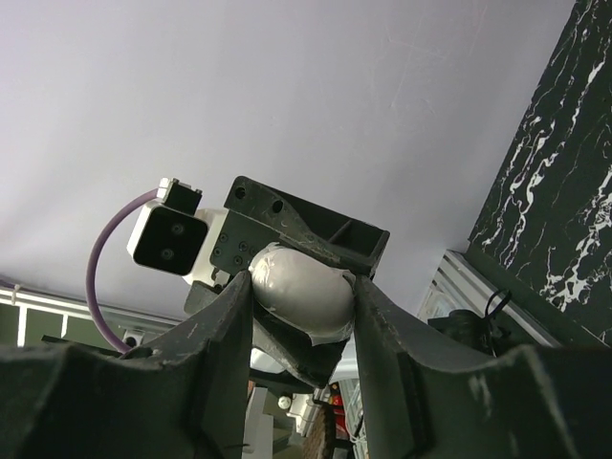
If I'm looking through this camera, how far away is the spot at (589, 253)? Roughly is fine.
~45 cm

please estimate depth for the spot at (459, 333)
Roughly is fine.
~45 cm

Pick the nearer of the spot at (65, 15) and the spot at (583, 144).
the spot at (583, 144)

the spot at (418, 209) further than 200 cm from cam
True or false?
false

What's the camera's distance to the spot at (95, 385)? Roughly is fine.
~3 cm

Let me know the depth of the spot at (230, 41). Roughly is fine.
~60 cm

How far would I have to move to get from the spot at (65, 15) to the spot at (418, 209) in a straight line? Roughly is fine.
~68 cm

